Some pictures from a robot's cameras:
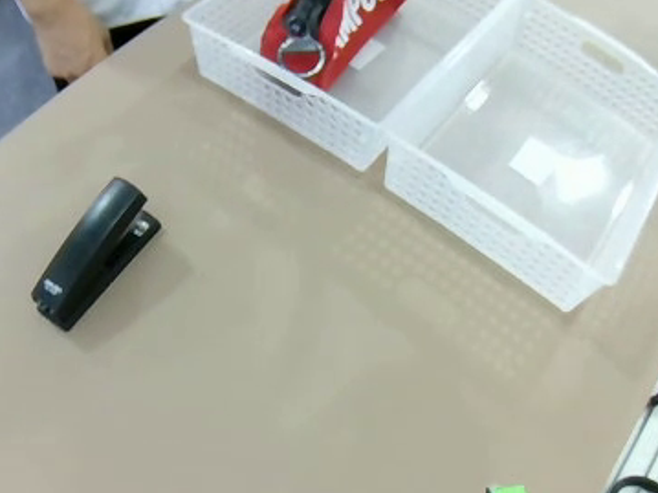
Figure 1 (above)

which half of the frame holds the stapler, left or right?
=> left
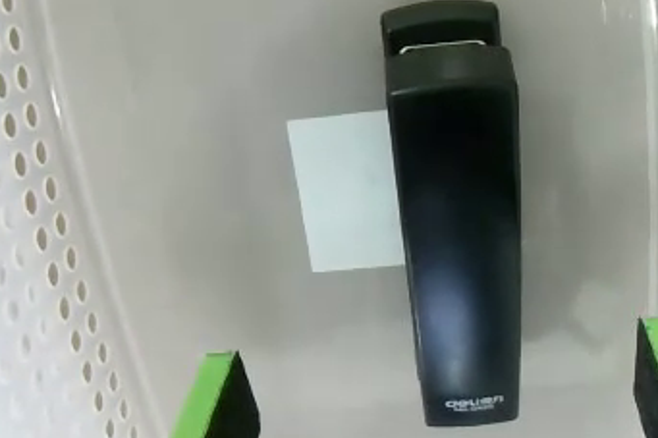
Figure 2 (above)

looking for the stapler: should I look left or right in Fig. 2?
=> right
